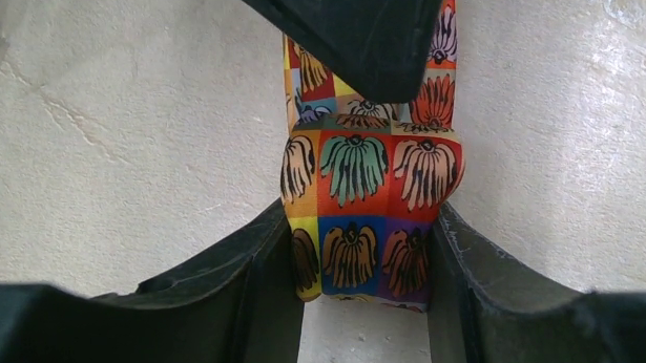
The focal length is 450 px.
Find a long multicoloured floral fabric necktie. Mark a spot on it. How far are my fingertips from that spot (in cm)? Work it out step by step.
Where the fingertips would meet: at (367, 195), depth ≈ 14.8 cm
Long multicoloured floral fabric necktie: at (373, 161), depth ≈ 11.6 cm
Forward = object depth − fingertip depth = 11.6 − 14.8 = -3.2 cm
Right of the fingertips ≈ 0.3 cm
Down from the fingertips ≈ -1.4 cm
Distance = √(forward² + right² + down²) = √((-3.2)² + 0.3² + (-1.4)²) = 3.5 cm
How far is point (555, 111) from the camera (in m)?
0.155
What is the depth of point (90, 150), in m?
0.167
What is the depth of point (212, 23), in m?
0.167
